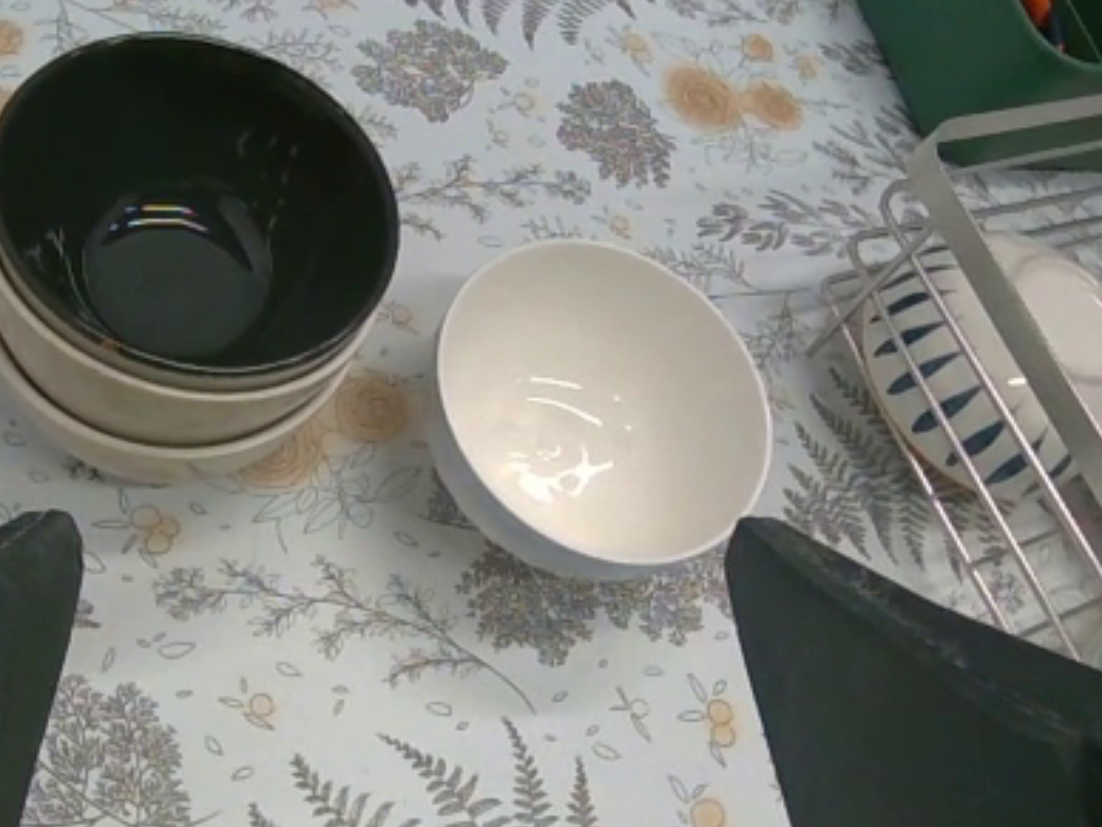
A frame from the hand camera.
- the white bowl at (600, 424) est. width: 11.2 cm
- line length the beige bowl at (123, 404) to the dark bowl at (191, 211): 8.2 cm
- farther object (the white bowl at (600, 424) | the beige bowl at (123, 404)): the white bowl
